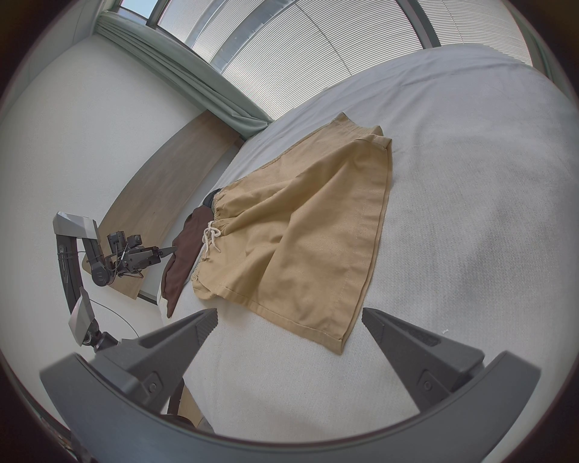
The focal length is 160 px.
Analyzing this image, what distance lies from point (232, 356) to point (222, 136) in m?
1.47

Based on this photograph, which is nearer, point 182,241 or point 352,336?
point 352,336

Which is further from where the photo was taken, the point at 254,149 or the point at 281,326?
the point at 254,149

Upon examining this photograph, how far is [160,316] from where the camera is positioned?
0.59 meters

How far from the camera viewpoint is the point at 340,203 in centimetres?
17.6

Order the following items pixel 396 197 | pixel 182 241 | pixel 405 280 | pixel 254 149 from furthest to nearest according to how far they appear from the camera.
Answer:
pixel 254 149 > pixel 182 241 > pixel 396 197 > pixel 405 280

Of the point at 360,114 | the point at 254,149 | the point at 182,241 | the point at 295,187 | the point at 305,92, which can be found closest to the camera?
the point at 295,187

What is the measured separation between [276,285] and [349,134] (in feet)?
0.98

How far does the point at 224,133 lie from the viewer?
1158 millimetres

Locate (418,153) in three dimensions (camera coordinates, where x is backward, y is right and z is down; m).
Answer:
(-0.145, 0.162, -0.096)

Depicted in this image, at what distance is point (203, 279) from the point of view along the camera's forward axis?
0.31 metres

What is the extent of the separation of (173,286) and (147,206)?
0.65m

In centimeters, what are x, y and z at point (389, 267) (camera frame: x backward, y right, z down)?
(-11.6, 8.6, 3.0)

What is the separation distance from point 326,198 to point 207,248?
337 mm

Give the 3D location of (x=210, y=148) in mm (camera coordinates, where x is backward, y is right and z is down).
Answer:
(-1072, -617, -660)

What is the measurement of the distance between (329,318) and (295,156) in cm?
34.9

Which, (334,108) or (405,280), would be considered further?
(334,108)

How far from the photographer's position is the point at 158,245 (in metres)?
0.77

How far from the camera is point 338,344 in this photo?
109 mm

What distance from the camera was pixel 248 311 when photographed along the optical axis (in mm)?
197

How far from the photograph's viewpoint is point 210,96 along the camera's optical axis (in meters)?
0.89

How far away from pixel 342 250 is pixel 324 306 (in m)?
0.06

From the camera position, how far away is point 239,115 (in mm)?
1037
